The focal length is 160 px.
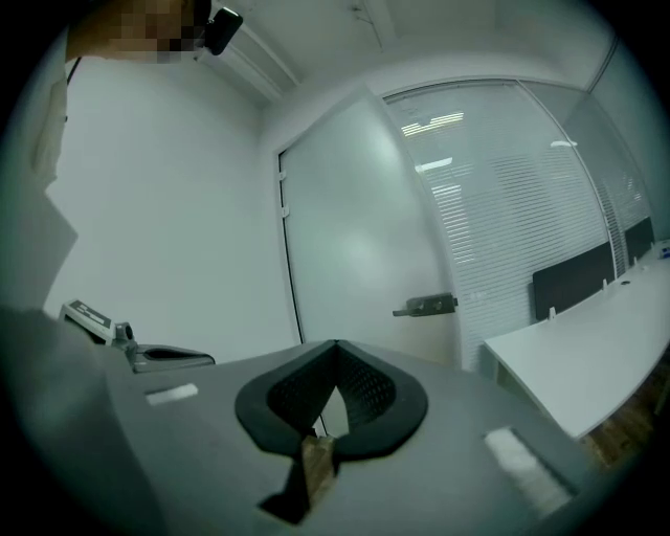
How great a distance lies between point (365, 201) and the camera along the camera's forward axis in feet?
2.69

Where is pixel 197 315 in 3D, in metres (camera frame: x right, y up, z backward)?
(-0.712, -0.262, -0.633)

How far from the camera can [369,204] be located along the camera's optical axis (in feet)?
2.66

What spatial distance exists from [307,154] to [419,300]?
1.22 metres

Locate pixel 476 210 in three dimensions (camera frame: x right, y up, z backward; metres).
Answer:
(0.655, 0.251, -0.570)

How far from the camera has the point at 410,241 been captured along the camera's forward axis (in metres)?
0.71

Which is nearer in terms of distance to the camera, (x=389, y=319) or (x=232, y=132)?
(x=389, y=319)

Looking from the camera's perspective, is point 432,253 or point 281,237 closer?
point 432,253

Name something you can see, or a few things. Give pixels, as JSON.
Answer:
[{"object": "handle", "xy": [426, 307]}]

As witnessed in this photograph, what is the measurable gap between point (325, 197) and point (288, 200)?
1.027 feet

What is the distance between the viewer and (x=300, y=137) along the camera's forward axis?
1.07 meters

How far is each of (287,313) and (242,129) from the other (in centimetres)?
177.8

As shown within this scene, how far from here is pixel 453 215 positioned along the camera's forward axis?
0.62 m

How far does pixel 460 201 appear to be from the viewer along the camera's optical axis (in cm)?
60.6

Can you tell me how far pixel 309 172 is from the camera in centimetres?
101.0

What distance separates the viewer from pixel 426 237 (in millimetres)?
680

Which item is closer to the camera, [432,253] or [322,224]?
[432,253]

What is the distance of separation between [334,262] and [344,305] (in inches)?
9.58
